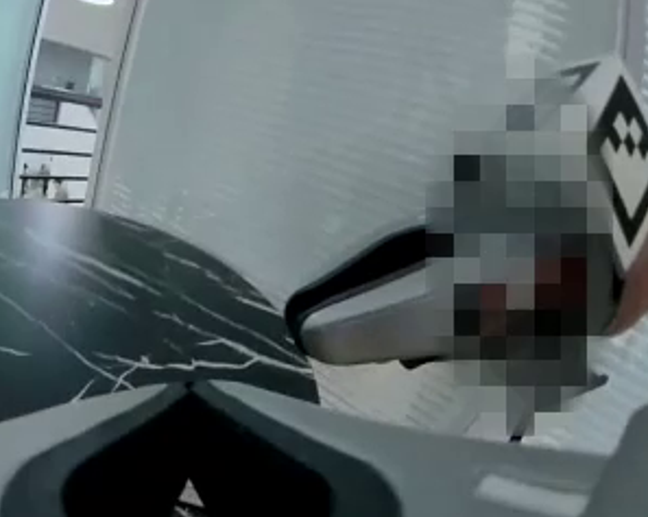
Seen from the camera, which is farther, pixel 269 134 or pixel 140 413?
pixel 269 134

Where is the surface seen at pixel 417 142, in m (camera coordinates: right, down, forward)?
(0.167, -0.192, 0.574)

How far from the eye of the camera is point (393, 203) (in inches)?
23.73

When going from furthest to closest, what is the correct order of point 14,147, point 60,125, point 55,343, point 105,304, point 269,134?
point 60,125 > point 14,147 > point 269,134 > point 105,304 > point 55,343

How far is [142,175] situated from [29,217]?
355 mm

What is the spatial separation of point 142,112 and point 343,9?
582mm

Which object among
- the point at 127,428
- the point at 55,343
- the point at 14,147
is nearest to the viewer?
the point at 127,428

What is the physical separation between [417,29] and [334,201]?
0.34m

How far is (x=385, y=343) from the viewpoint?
13.9cm

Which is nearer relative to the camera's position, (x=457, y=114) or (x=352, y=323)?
(x=352, y=323)

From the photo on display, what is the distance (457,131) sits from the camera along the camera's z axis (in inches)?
21.62

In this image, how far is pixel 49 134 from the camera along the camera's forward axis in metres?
1.58

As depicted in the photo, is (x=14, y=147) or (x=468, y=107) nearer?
(x=468, y=107)

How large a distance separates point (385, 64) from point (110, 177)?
0.82 metres

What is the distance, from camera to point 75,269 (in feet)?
1.39

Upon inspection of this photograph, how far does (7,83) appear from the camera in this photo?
977 millimetres

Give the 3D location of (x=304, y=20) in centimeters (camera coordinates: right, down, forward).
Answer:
(-0.6, -47.5, 58.6)

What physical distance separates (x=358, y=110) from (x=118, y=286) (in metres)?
0.52

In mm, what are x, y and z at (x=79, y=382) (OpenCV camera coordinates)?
(-238, 139, 265)

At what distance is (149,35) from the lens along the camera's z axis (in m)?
0.71

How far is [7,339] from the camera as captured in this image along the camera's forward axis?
0.25 meters

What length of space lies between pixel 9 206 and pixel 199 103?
0.52 m

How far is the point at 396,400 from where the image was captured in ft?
1.85
